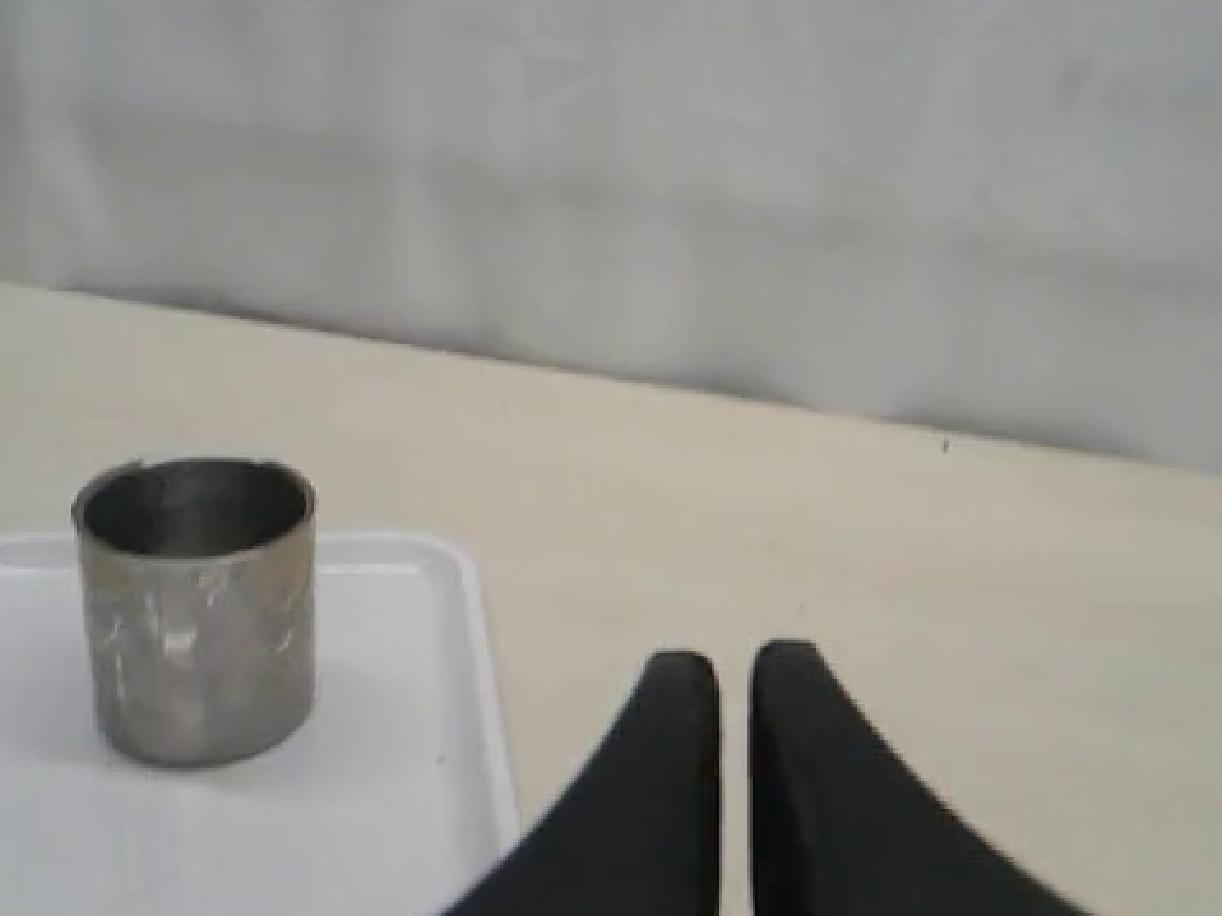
From the viewpoint of this photo, the cup seen at <197, 611> is 38.7 centimeters away.
A ruler laid along the cup seen at <197, 611> would read about 10.4 centimeters.
